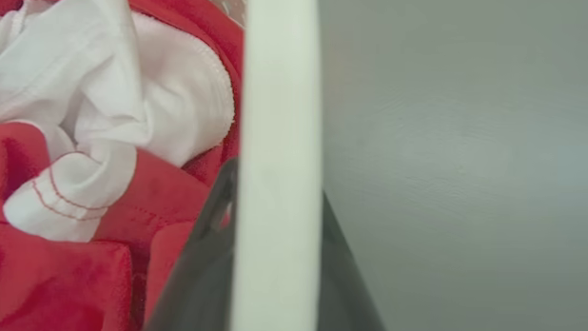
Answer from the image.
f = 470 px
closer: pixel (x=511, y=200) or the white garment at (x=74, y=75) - the white garment at (x=74, y=75)
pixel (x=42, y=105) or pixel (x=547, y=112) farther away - pixel (x=547, y=112)
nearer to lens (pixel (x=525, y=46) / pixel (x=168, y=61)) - pixel (x=168, y=61)
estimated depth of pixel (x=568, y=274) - 0.322 m
